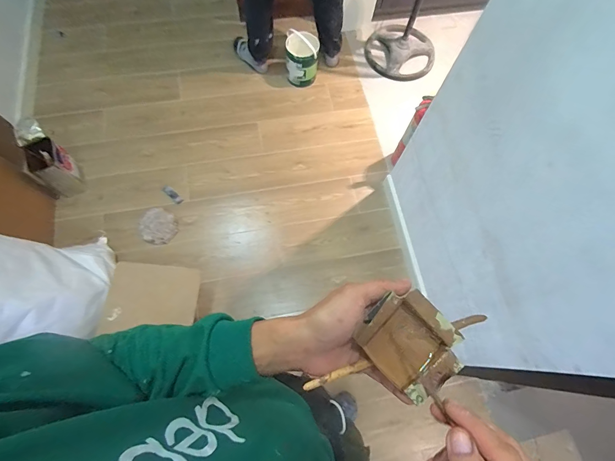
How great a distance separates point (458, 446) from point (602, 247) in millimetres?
613

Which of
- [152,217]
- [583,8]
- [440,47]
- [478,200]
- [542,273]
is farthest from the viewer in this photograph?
[440,47]

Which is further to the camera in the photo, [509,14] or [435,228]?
[435,228]

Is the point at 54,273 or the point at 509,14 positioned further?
the point at 54,273

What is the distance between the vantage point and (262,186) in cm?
169.9

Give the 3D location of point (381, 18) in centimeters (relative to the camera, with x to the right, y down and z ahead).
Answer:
(44.8, -128.9, 202.2)

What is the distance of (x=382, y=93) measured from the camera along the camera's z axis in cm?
195.7

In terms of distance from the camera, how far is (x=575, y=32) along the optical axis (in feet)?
2.029

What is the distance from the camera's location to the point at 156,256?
1517 millimetres

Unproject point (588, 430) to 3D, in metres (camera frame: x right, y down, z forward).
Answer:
(1.172, 0.834, 1.386)

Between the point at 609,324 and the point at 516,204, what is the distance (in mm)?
318

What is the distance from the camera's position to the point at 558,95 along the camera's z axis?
0.671 metres

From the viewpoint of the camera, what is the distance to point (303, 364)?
0.312 meters

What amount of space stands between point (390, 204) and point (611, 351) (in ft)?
3.530

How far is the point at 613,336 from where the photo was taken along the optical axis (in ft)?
2.094

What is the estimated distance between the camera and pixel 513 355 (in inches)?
36.74

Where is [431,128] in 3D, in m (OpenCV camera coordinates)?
(0.444, -0.366, 1.193)

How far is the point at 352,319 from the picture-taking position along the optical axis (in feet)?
0.998

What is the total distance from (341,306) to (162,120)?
5.835 feet

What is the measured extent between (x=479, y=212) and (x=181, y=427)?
37.75 inches

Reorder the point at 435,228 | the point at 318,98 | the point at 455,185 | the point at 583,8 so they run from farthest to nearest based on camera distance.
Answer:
the point at 318,98 > the point at 435,228 > the point at 455,185 > the point at 583,8

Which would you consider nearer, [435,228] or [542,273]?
[542,273]

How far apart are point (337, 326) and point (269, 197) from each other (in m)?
1.432
